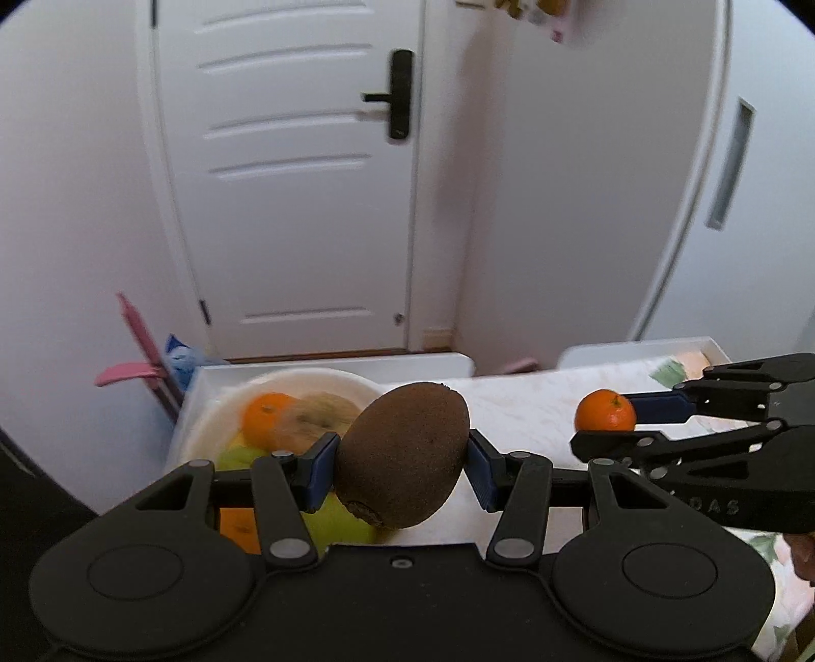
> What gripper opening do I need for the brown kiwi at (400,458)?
4.4cm
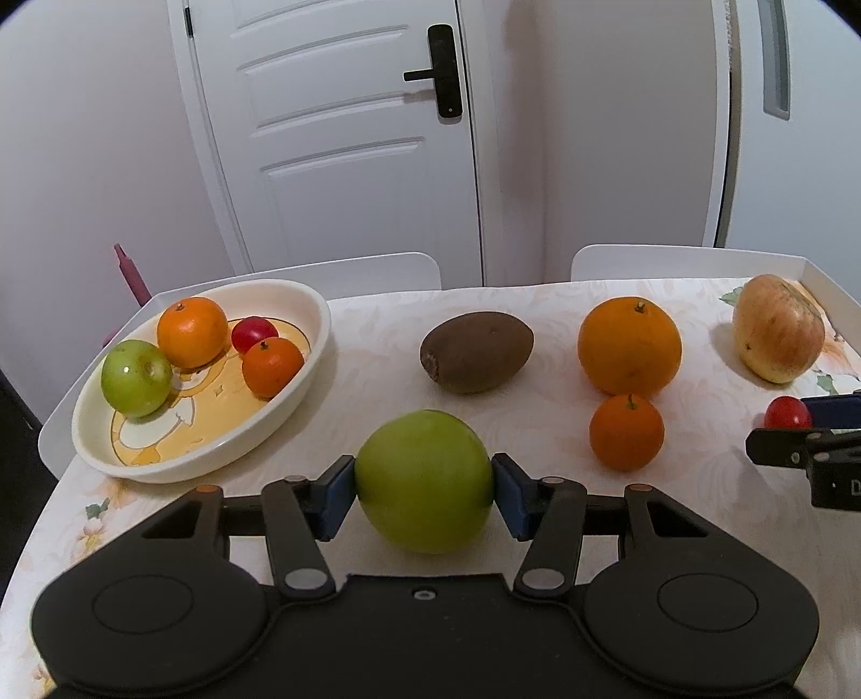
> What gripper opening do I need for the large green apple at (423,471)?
4.6cm
